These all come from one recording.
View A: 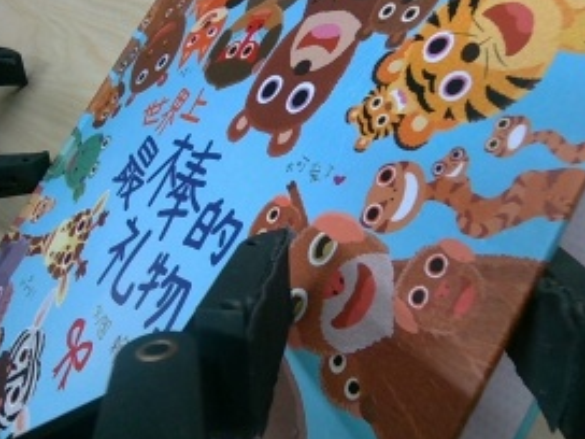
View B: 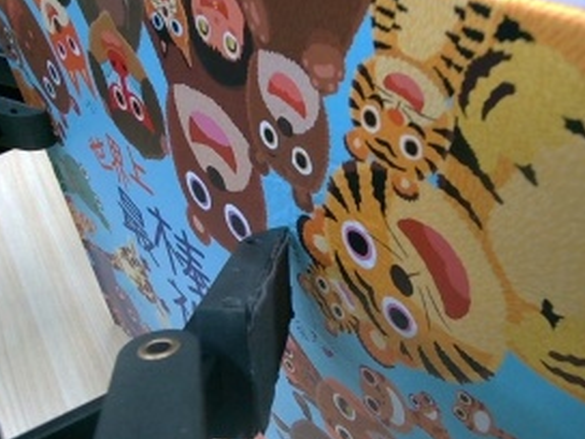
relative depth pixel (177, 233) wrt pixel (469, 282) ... 11.1 centimetres.
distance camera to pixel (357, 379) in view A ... 8.7 centimetres.
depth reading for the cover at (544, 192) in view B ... 5.1 centimetres.
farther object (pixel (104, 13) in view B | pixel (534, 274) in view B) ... Pixel (104, 13) in view B.
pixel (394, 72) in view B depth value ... 6.1 centimetres.
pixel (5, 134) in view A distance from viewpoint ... 33.2 centimetres.
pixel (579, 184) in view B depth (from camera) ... 4.8 centimetres.
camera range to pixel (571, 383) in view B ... 6.0 centimetres.
